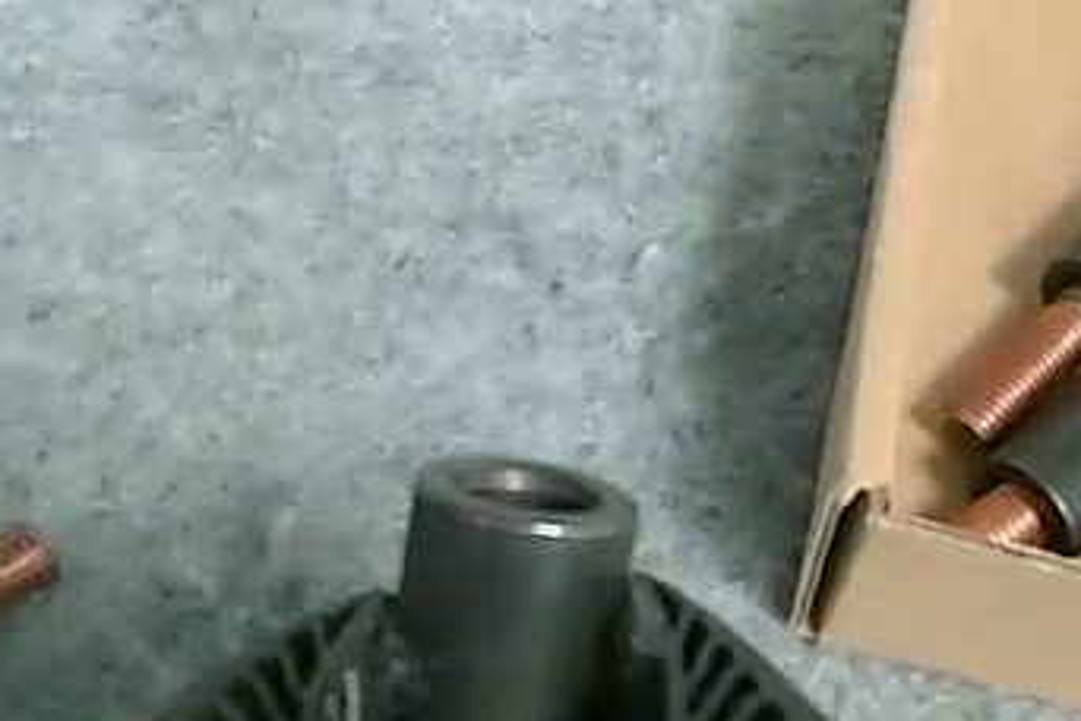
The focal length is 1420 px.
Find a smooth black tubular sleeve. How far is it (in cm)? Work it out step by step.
Position in the image: (513, 592)
Endpoints: (371, 672), (592, 715)
Size in the image = √((592 - 371)² + (715 - 672)²) = 225 px
Physical size ≈ 1.9 cm
Distance = focal length × physical size / size in the image = 1420 × 1.9 / 225 = 12.0 cm
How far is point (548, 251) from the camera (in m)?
0.229
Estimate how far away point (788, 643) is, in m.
0.192
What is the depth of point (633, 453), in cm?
20.8
